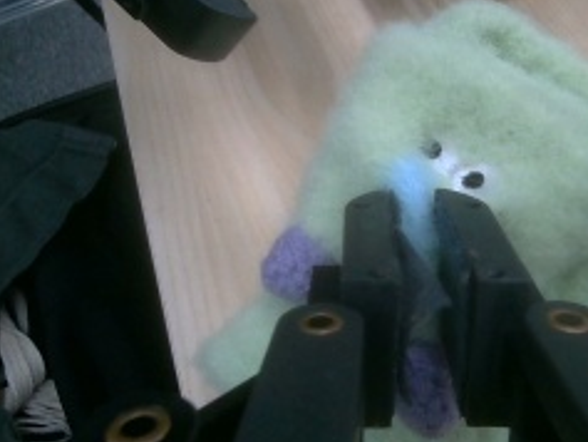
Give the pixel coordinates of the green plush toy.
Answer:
(532, 135)

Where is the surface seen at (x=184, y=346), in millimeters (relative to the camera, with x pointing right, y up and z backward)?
(-30, -35, -157)

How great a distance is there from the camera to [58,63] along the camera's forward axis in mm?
1165

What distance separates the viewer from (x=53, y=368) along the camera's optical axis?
0.268 m

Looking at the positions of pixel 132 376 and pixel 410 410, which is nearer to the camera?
pixel 410 410

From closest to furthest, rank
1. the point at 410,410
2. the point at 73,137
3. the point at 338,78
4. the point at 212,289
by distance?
the point at 410,410, the point at 212,289, the point at 338,78, the point at 73,137

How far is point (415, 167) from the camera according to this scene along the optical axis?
0.092 meters

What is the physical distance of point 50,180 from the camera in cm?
29.4

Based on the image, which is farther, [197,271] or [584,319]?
[197,271]

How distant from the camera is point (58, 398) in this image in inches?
10.77

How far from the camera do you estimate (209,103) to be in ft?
0.638

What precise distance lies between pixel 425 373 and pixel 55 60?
1.253 metres

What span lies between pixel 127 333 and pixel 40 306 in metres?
0.046

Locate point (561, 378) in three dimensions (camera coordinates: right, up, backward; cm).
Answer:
(2.8, -1.7, -5.5)

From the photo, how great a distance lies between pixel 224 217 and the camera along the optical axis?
0.567ft

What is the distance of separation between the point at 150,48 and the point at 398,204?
0.508 ft

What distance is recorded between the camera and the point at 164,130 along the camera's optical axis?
0.193m
